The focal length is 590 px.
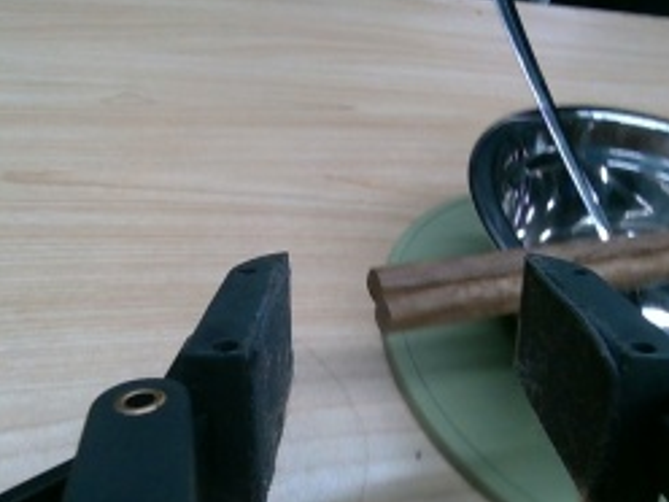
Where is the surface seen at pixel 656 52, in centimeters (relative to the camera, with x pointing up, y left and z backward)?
(14.4, -23.5, -42.3)

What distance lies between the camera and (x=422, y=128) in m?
0.284

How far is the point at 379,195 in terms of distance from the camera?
237 millimetres

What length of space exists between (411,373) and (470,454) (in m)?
0.028

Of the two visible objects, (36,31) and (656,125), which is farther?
(36,31)

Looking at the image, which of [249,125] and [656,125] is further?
[249,125]

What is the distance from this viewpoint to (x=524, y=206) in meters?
0.188

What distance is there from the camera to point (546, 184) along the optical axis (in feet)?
0.636

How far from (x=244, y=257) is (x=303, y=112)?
0.340 feet

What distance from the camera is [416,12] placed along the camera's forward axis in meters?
0.400

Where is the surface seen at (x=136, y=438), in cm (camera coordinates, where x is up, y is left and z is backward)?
(-2.0, 2.1, -6.2)

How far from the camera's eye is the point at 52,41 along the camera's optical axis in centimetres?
28.5

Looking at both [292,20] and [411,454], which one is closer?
[411,454]

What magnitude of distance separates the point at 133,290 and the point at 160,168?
6.3cm

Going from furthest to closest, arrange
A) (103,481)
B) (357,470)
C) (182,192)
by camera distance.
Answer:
(182,192) > (357,470) > (103,481)

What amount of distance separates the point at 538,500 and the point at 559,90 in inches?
10.59

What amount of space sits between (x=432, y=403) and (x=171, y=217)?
0.361ft

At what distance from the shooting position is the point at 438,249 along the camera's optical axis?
0.213m

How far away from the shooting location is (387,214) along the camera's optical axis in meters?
0.229

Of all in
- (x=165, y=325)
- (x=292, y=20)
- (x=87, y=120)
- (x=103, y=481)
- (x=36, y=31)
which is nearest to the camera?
(x=103, y=481)

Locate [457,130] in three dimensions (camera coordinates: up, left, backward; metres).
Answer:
(0.058, -0.060, -0.287)

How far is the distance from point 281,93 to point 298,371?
0.162 meters

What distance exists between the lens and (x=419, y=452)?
0.505 ft
